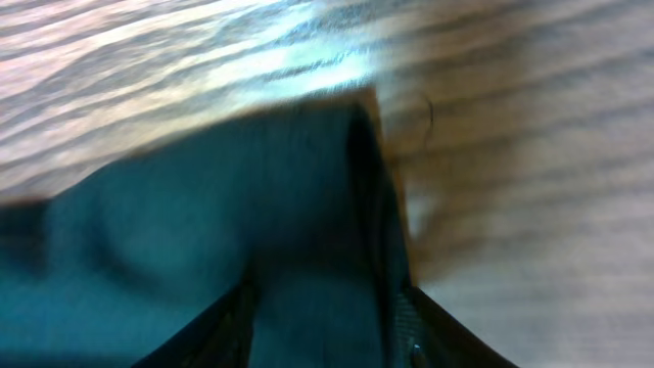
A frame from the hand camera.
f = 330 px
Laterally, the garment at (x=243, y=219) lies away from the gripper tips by 2.3 centimetres left.
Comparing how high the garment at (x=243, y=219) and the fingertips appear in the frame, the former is higher.
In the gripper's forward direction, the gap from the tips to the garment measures 1.1 centimetres.
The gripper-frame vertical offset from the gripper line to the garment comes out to 2.1 centimetres up.
